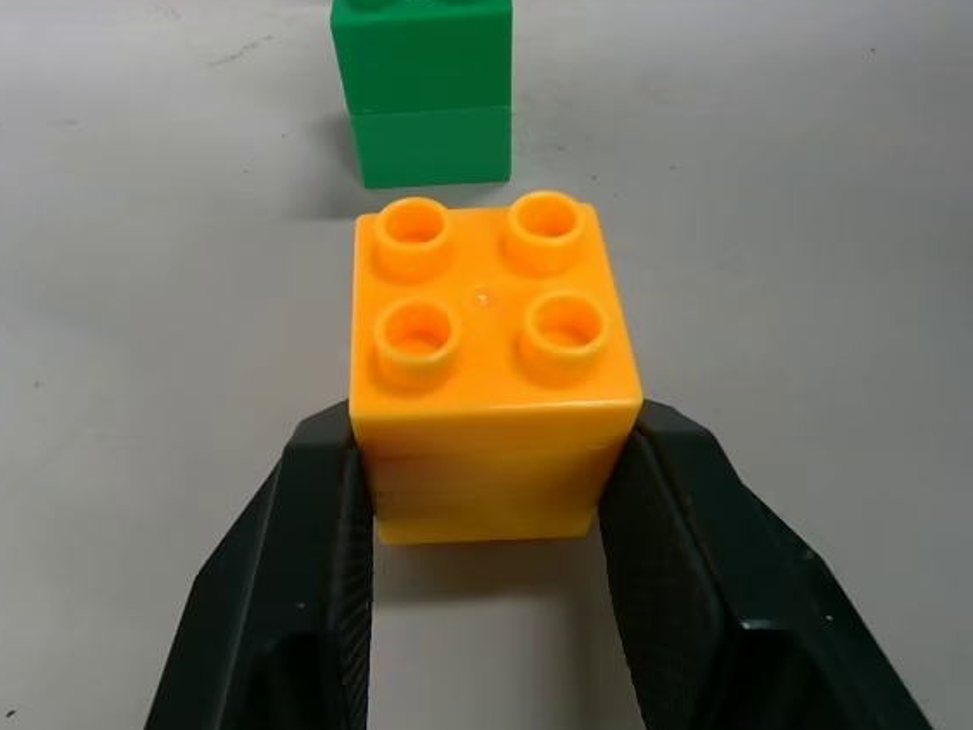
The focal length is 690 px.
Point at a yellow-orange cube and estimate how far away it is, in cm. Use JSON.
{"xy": [489, 372], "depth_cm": 7.4}
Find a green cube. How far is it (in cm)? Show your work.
Location: (424, 70)
Edge pixels: (341, 76), (512, 76)
Size in the image = 512 − 341 = 171 px
Actual size ≈ 3.0 cm
Depth = focal length × actual size ÷ size in the image = 690 × 3.0 ÷ 171 = 12.1 cm
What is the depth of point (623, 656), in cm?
8.0
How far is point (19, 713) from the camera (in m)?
0.086
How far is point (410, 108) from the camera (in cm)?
12.4
